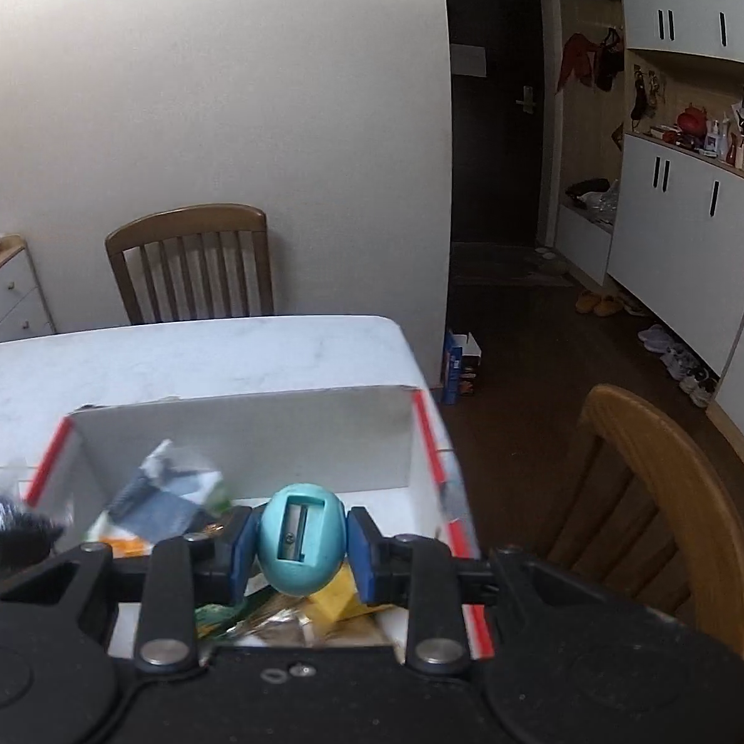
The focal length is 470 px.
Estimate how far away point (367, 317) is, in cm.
63.6
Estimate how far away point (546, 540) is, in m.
0.609
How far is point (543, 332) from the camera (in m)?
1.985
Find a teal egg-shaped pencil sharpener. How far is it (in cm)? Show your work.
Pixel: (301, 528)
Endpoints: (301, 483), (301, 596)
Apparent size = 596 - 483 = 113 px
Physical size: about 3.3 cm
Depth = focal length * physical size / apparent size = 470 * 3.3 / 113 = 13.7 cm
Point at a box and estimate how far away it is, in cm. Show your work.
Pixel: (461, 352)
Endpoints: (458, 396), (464, 334)
Apparent size = sqrt((464 - 458)^2 + (396 - 334)^2) = 62 px
Physical size: about 21.8 cm
Depth = focal length * physical size / apparent size = 470 * 21.8 / 62 = 165.3 cm
